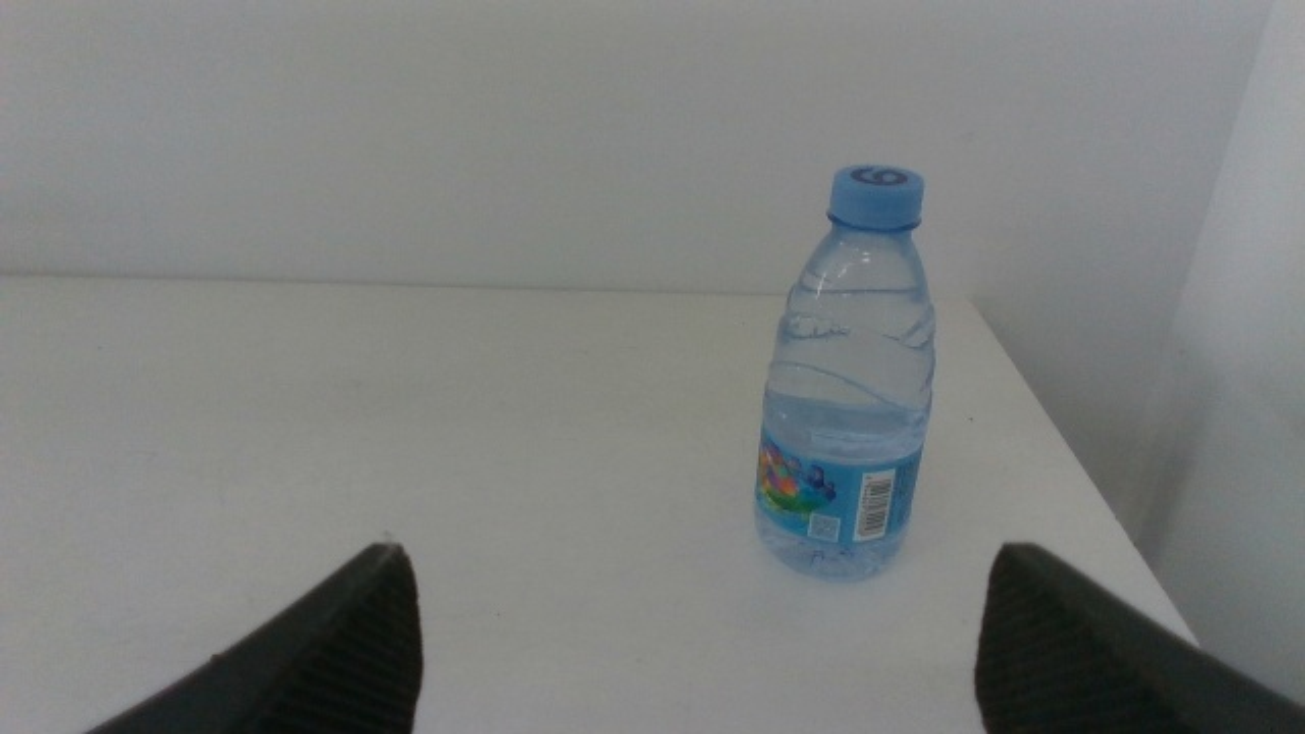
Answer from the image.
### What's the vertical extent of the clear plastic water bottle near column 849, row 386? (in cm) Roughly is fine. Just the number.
16

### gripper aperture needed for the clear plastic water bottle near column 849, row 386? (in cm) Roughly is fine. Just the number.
6

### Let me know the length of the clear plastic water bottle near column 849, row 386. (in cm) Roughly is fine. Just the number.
16

